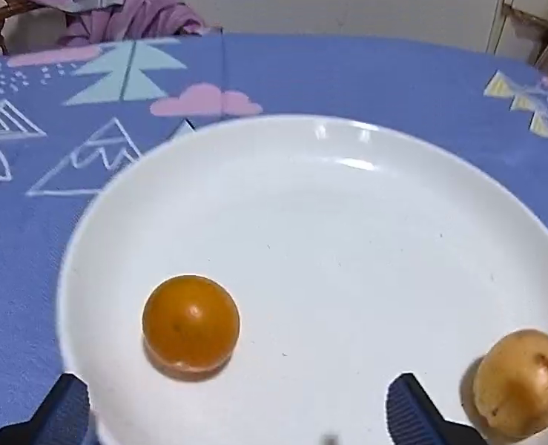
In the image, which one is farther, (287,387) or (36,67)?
(36,67)

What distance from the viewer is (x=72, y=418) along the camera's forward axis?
9.5 cm

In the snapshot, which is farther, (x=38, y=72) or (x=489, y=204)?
(x=38, y=72)

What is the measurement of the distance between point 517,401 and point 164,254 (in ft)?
0.58

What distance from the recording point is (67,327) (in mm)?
155

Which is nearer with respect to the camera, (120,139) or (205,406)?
(205,406)

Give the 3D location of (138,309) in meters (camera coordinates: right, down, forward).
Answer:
(-0.060, 0.039, 0.195)

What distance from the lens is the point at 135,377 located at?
0.17 metres

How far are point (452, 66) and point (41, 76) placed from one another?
44.2cm

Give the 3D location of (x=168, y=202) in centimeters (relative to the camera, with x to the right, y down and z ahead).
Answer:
(-5.6, -1.1, 23.8)

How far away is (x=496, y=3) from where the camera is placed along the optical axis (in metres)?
1.24

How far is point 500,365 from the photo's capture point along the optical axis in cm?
16.2

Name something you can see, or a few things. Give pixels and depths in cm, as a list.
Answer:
- white plate [393, 219]: 26.8 cm
- orange [189, 327]: 16.0 cm

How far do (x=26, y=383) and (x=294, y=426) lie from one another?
4.69 inches

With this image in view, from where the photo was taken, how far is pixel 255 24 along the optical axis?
122.8 cm

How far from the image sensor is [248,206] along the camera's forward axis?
25.8 cm

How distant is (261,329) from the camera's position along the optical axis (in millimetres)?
202

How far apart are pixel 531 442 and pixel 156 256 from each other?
0.20 meters
